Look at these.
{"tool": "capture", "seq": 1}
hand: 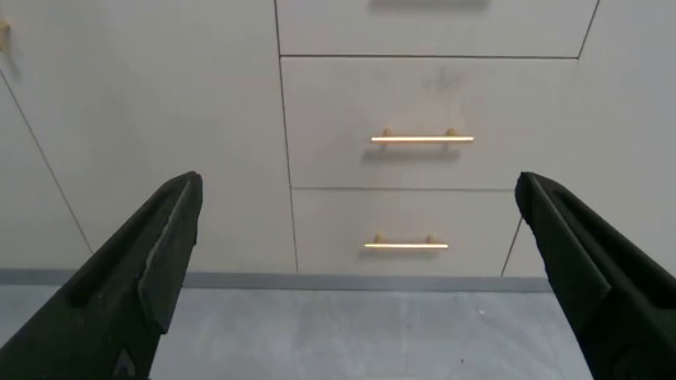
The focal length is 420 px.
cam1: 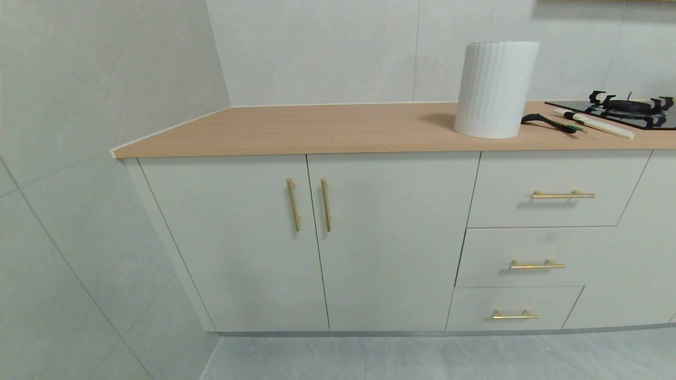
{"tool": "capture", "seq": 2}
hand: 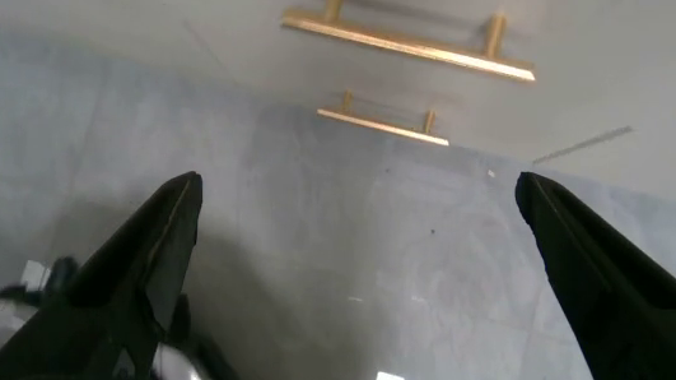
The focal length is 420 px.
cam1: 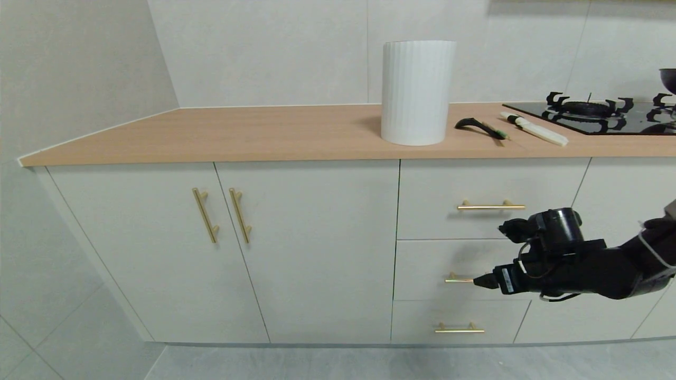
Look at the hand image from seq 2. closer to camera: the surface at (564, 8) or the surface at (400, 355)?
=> The surface at (564, 8), I think.
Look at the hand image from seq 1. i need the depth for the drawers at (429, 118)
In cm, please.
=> It's about 63.0 cm away.
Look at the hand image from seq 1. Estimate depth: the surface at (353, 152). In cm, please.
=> Approximately 67.4 cm.
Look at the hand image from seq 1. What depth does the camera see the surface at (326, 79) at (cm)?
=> 59.3 cm from the camera.
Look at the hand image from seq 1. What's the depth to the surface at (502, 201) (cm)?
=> Roughly 73.5 cm from the viewpoint.
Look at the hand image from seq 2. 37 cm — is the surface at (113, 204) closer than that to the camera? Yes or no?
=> no
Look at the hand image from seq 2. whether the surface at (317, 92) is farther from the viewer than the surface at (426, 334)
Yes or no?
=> no
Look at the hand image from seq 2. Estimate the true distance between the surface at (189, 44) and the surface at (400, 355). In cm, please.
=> Best guess: 51.6 cm.
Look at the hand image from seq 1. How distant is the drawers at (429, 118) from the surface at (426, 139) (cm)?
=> Roughly 3.5 cm in a straight line.
